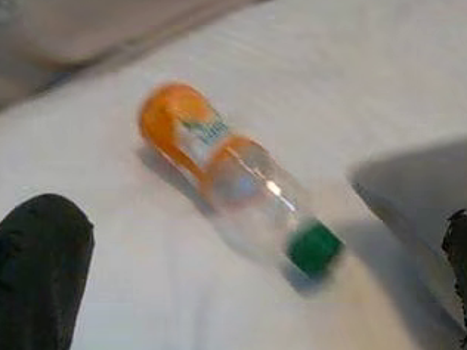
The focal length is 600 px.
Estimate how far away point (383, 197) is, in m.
0.361
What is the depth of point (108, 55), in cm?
60.4
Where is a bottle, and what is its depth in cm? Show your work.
Pixel: (259, 203)
Edge pixels: (213, 208), (268, 155)
Apparent size = sqrt((268 - 213)^2 + (208 - 155)^2) = 76 px
Physical size: about 5.3 cm
Depth = focal length * physical size / apparent size = 600 * 5.3 / 76 = 41.8 cm
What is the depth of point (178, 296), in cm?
36.1
